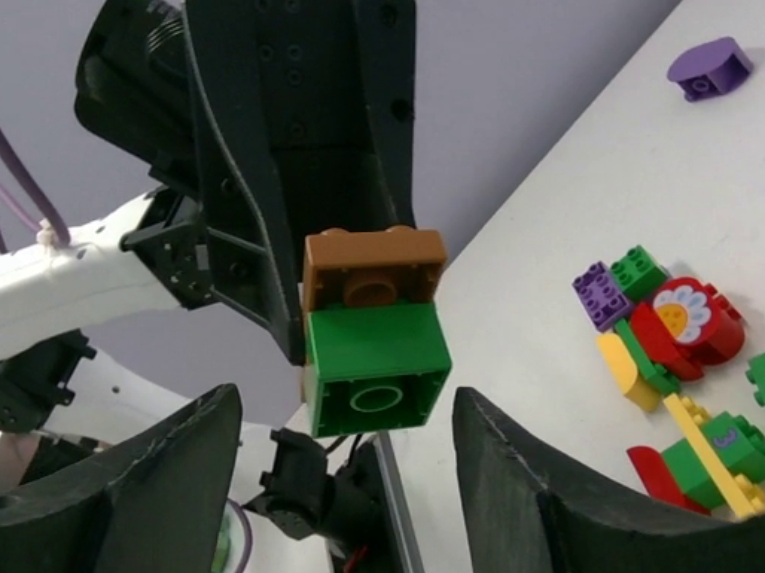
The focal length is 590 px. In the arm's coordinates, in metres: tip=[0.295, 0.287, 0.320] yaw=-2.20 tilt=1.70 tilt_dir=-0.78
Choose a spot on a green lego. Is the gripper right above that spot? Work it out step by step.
Green lego: pixel (378, 360)
Where the gripper would land: (345, 396)
Error right in the picture ≈ 0.019 m
Error up in the picture ≈ -0.005 m (measured in the arm's xy plane; from this camera angle, the point appears above the landing spot)
Picture right, in the arm's axes = (cos(yaw), sin(yaw)) = (cos(-2.20), sin(-2.20)) = (-0.589, -0.808)
Picture up, in the arm's axes = (-sin(yaw), cos(yaw)) = (0.808, -0.589)
Move = error right × picture right + error up × picture up = 0.019 × (-0.589, -0.808) + (-0.005) × (0.808, -0.589) = (-0.015, -0.012) m
Goal = tip + move = (0.295, 0.287) + (-0.015, -0.012) = (0.280, 0.275) m
Distance to move = √((-0.015)² + (-0.012)²) = 0.019 m
Lined up (within 0.02 m)? 0.019 < 0.02, so yes
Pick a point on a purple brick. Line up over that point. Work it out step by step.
Purple brick: pixel (600, 293)
Where the gripper would land: (345, 396)
Error right in the picture ≈ -0.004 m
Error up in the picture ≈ 0.283 m
Picture right, in the arm's axes = (cos(yaw), sin(yaw)) = (cos(-2.20), sin(-2.20)) = (-0.589, -0.808)
Picture up, in the arm's axes = (-sin(yaw), cos(yaw)) = (0.808, -0.589)
Move = error right × picture right + error up × picture up = -0.004 × (-0.589, -0.808) + 0.283 × (0.808, -0.589) = (0.231, -0.163) m
Goal = tip + move = (0.295, 0.287) + (0.231, -0.163) = (0.526, 0.124) m
Distance to move = √(0.231² + (-0.163)²) = 0.283 m
Lined up before moving (within 0.02 m)? 0.283 ≥ 0.02, so no
